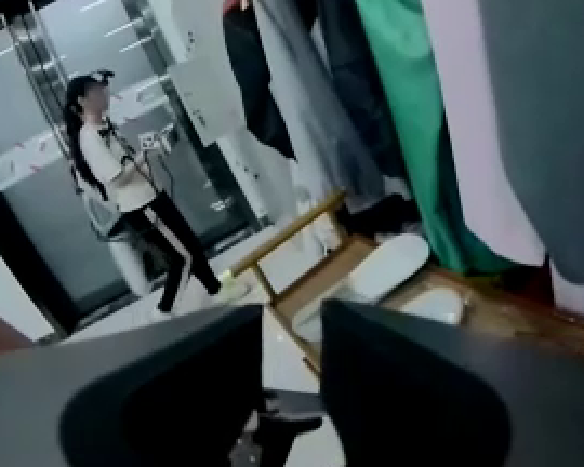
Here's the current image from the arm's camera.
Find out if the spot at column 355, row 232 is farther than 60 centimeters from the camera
yep
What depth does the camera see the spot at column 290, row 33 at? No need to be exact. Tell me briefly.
Estimated at 46 centimeters.
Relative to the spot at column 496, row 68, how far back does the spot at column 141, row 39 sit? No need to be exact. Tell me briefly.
The gap is 187 centimeters.
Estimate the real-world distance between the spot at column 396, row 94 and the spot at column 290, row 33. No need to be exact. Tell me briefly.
Around 23 centimeters.
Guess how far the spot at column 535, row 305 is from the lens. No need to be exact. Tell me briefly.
Depth: 44 centimeters.
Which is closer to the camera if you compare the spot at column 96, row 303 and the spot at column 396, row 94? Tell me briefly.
The spot at column 396, row 94 is the nearer one.
